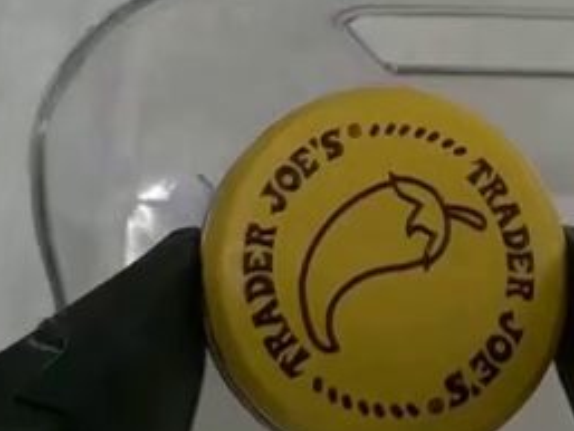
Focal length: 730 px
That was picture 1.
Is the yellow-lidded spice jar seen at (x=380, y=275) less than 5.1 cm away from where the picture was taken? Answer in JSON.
{"answer": false}
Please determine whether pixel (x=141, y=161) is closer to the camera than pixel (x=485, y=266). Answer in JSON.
{"answer": false}
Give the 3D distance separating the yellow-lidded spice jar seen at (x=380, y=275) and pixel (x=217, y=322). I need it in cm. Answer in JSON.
{"answer_cm": 2.1}
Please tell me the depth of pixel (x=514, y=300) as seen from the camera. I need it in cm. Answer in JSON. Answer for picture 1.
{"answer_cm": 9.4}
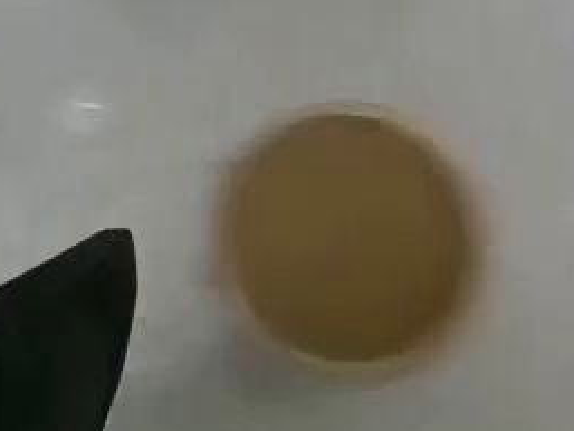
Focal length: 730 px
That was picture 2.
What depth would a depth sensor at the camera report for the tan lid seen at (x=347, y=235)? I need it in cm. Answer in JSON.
{"answer_cm": 15.2}
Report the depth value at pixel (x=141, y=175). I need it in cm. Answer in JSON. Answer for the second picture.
{"answer_cm": 26.5}
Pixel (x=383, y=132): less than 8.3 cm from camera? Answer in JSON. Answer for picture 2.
{"answer": false}
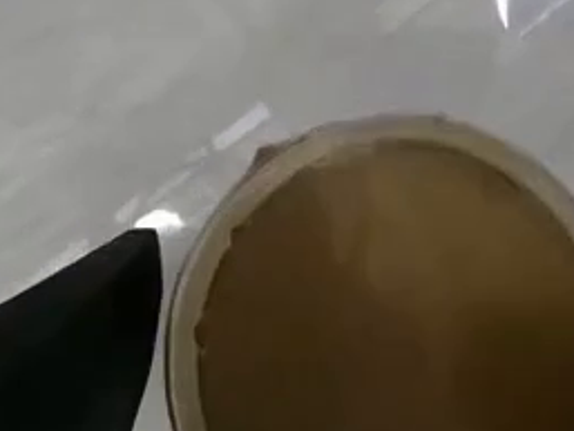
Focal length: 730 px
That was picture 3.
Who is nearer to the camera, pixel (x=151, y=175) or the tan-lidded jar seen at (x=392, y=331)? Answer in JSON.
{"answer": "tan-lidded jar seen at (x=392, y=331)"}
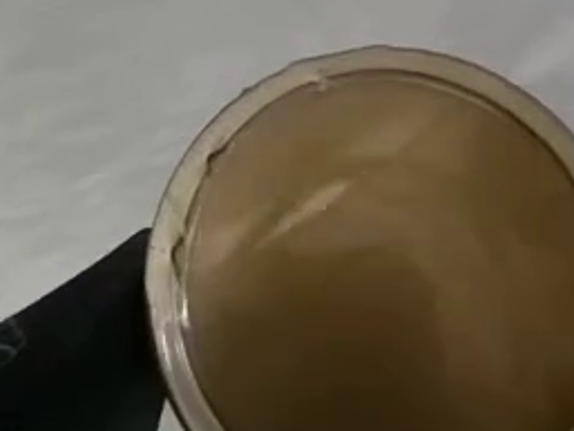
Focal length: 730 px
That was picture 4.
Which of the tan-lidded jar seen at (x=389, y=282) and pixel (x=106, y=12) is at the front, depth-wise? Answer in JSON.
{"answer": "tan-lidded jar seen at (x=389, y=282)"}
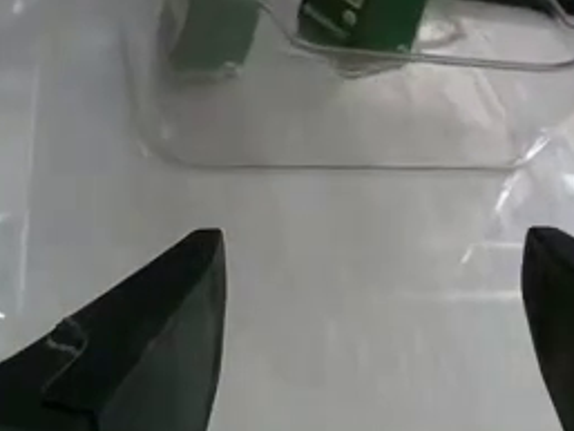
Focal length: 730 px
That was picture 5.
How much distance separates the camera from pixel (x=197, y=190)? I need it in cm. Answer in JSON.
{"answer_cm": 34.0}
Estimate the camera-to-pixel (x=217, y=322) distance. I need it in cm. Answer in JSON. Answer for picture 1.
{"answer_cm": 9.3}
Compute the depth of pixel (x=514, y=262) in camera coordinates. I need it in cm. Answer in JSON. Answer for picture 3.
{"answer_cm": 8.8}
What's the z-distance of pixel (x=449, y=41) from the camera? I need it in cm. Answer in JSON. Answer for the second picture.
{"answer_cm": 29.0}
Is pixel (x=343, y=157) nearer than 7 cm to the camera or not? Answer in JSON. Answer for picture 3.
{"answer": false}
